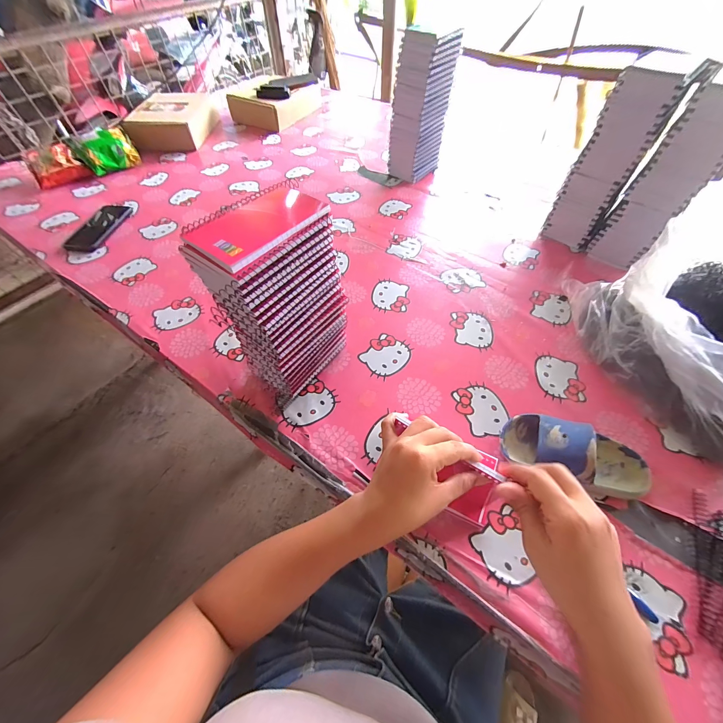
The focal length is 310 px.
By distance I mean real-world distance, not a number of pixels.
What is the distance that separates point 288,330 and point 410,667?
1.509ft

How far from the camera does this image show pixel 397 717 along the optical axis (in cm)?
26.5

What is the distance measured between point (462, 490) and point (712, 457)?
390 millimetres

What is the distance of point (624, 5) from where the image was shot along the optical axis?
4.022ft

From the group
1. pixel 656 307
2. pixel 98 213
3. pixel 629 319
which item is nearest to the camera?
pixel 656 307

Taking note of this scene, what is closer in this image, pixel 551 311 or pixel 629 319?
pixel 629 319

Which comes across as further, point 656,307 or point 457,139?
point 457,139

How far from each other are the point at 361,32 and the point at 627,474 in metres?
2.24

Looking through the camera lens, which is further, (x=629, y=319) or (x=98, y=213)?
(x=98, y=213)

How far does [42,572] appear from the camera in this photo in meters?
1.07

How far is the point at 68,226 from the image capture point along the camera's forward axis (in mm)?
718

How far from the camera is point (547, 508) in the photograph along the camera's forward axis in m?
0.25

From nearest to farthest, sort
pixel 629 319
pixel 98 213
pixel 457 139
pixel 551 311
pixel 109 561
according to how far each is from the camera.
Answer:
pixel 629 319 < pixel 551 311 < pixel 98 213 < pixel 109 561 < pixel 457 139

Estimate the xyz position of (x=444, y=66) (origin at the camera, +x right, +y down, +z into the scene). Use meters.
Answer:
(0.180, -0.641, 0.664)

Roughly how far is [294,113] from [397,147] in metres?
0.53

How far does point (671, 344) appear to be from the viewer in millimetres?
383

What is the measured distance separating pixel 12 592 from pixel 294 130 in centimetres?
188.1

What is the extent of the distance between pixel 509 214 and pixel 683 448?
0.59 m

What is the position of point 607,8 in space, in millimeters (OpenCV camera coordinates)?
(1022, -1469, 1270)

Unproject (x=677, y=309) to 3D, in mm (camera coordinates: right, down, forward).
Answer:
(399, -65, 385)

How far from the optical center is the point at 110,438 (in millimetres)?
1323

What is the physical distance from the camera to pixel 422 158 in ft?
2.64

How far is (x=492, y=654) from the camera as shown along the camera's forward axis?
0.45m
